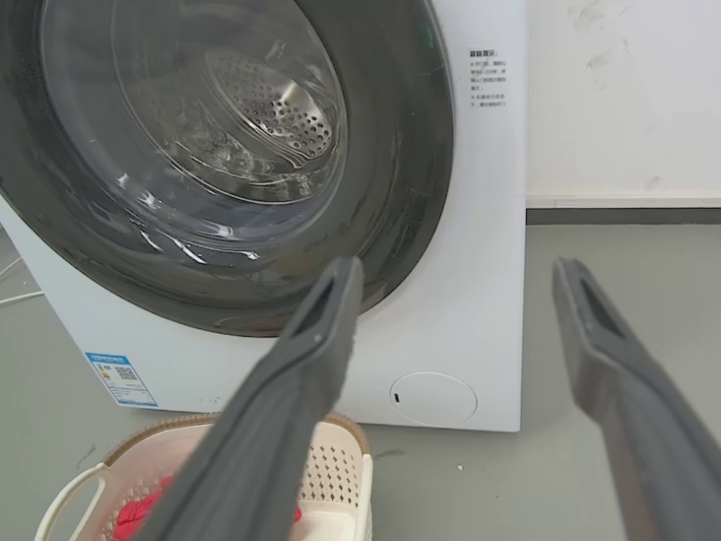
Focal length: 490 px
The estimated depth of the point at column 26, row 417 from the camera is 89cm.
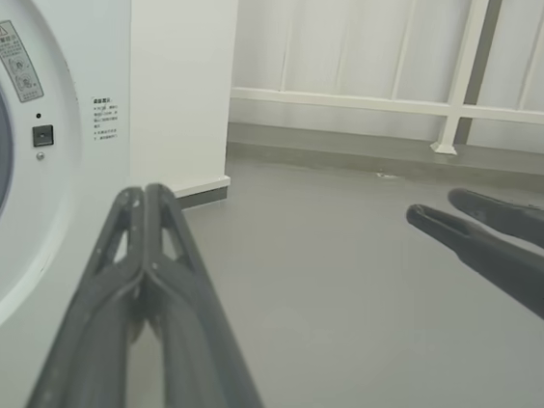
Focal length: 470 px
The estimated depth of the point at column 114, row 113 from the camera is 48cm.
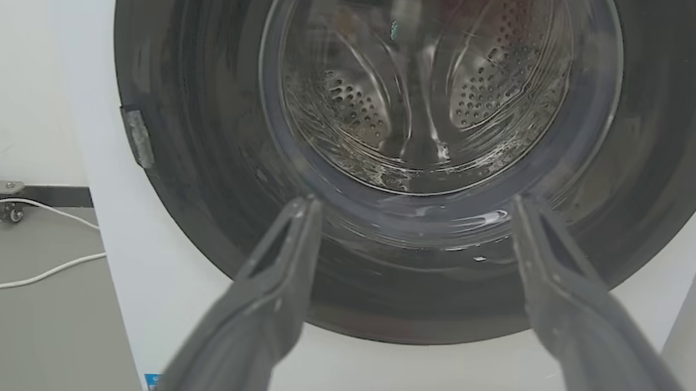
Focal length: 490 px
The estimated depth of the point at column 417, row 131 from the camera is 47cm.
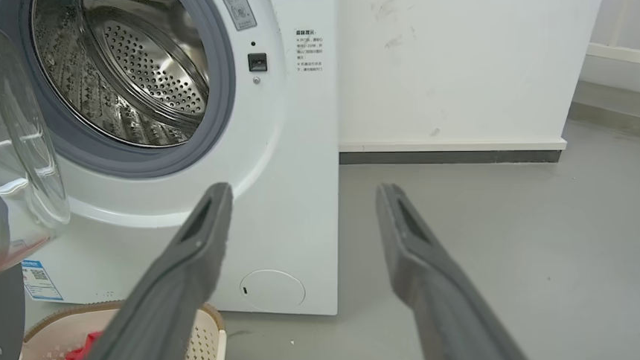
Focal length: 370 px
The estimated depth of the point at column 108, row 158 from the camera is 53cm.
